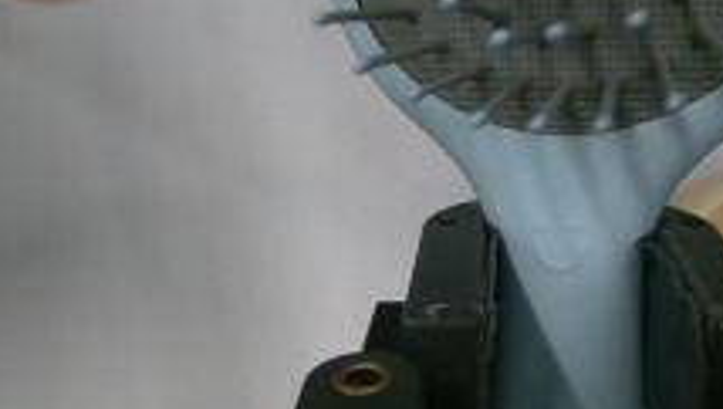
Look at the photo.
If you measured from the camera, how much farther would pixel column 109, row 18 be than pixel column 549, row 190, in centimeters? 28.9 cm farther.
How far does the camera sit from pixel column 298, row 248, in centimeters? Around 31.2 cm.
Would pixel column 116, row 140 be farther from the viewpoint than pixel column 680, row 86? yes
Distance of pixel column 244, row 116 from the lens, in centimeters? 34.4 cm.
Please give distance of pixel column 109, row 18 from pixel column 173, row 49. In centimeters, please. Approximately 3.7 cm.
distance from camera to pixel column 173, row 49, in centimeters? Roughly 36.5 cm.
